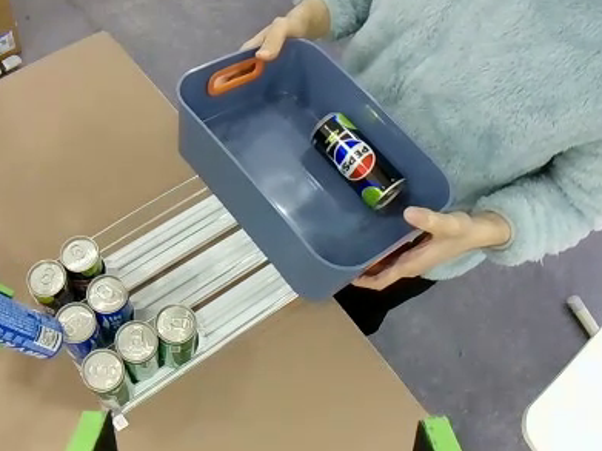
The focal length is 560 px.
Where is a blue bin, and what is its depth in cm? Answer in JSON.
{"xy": [247, 133], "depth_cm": 70.9}
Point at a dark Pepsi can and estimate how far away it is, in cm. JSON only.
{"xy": [82, 337], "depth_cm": 64.1}
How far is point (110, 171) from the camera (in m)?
0.894
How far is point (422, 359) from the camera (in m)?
1.798
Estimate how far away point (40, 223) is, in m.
0.844
